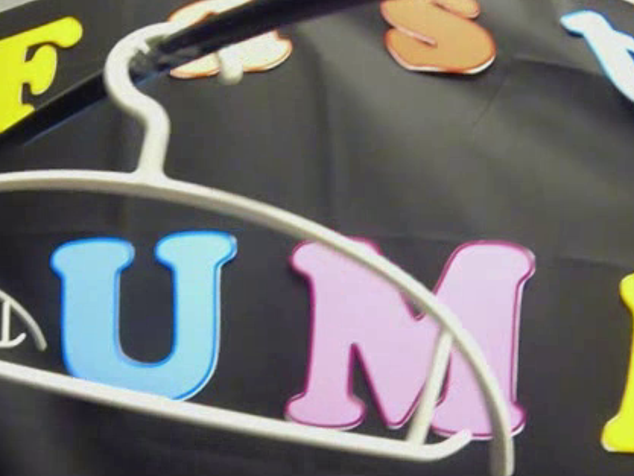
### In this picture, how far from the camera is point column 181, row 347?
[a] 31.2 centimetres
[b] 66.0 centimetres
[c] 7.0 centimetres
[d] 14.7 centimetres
[b]

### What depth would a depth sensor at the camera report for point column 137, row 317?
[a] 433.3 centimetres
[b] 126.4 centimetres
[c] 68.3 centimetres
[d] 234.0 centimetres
[c]

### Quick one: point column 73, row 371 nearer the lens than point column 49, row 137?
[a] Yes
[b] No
[a]

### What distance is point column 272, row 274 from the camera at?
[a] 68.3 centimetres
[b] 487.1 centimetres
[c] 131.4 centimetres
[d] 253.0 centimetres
[a]

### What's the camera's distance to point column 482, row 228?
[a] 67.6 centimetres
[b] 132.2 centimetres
[a]

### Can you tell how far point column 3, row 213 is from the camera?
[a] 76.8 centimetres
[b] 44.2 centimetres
[a]

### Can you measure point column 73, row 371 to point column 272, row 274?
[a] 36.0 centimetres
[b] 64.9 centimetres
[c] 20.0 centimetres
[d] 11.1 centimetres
[a]

